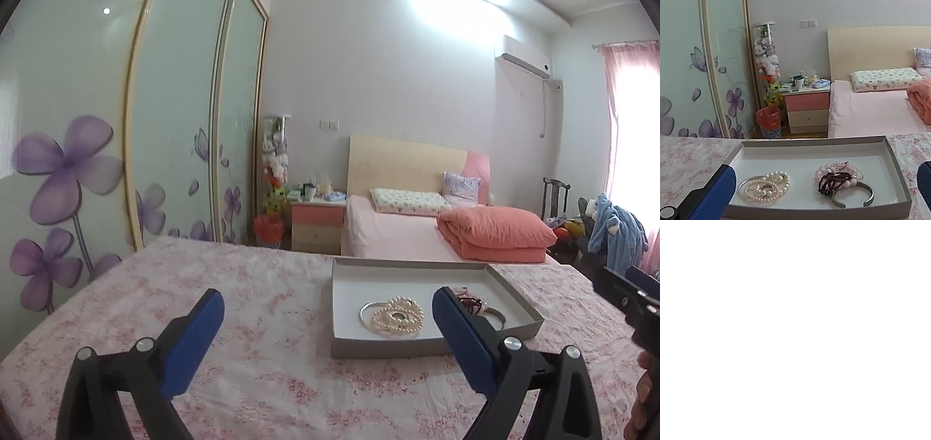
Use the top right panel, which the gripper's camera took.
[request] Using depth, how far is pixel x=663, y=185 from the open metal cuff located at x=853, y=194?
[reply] 40.1 centimetres
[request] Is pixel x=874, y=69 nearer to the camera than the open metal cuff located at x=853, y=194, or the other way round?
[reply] the open metal cuff located at x=853, y=194
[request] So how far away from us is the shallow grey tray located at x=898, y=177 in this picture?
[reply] 31.9 centimetres
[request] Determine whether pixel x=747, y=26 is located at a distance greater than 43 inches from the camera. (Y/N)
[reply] Y
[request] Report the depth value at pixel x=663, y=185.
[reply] 40.5 centimetres
